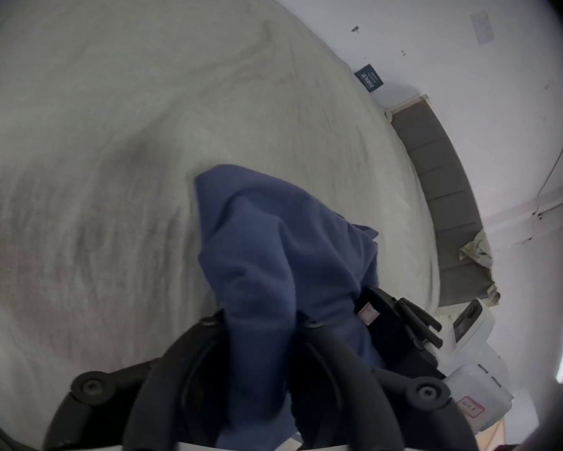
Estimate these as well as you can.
Operator: Work out how much farther the point at 411,256 lies from the camera than the point at 124,145 does. Give it in inches. A rough figure will do. Tell me briefly.
Robot: I'd say 16 in.
Operator: Work out how much farther the point at 223,173 lies from the camera than the point at 208,347 does. Give it in inches. A rough figure will do. Tell me briefly.
Robot: I'd say 2 in.
Operator: Work out how much farther the point at 420,198 lies from the camera than the point at 402,270 does. Give it in inches. A rough figure will do. Tell me briefly.
Robot: I'd say 15 in.
Operator: Say the depth of the point at 440,277. Give it in inches. A rough figure will do. Tell me briefly.
Robot: That's 27 in.
Operator: Estimate the real-world distance between the point at 402,270 and the point at 124,145. Give it in inches. A rough figure will do. Tell me briefly.
Robot: 19 in
Operator: Estimate, in the real 3D scene, the distance from the point at 420,198 to the point at 440,277. Give it in inches. A rough figure will do. Tell me briefly.
Robot: Close to 14 in.
